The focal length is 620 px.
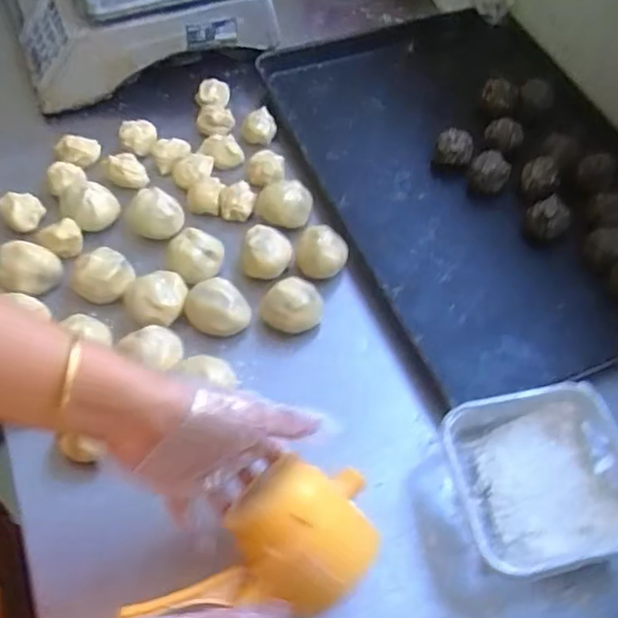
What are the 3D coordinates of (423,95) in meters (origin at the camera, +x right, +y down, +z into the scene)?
(0.159, -0.290, 0.859)

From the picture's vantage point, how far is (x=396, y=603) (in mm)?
505

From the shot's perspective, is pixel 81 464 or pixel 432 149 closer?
pixel 81 464

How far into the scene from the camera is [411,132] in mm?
828

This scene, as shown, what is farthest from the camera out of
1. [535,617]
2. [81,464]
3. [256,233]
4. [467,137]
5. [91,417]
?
[467,137]

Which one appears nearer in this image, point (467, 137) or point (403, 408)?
point (403, 408)

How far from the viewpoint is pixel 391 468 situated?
1.921 ft

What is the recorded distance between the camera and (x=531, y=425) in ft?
1.861

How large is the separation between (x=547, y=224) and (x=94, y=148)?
552mm

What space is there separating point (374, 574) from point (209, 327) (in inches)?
11.60

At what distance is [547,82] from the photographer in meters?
0.833

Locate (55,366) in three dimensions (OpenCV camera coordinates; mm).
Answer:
(-149, 35, 376)

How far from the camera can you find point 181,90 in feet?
2.980

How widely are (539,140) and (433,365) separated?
1.182 feet

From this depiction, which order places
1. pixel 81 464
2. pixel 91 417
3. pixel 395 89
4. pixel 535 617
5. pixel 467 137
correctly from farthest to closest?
pixel 395 89 > pixel 467 137 > pixel 81 464 > pixel 535 617 > pixel 91 417

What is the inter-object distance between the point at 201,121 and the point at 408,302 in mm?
362

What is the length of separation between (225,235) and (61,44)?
32.1cm

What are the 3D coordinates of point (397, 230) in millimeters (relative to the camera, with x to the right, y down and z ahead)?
(107, -92, 736)

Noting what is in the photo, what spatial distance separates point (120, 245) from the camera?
2.352 ft

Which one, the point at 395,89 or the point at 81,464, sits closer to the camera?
the point at 81,464

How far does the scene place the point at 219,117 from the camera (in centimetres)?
81.7

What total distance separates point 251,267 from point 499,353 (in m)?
0.281

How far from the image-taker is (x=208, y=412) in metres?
0.400
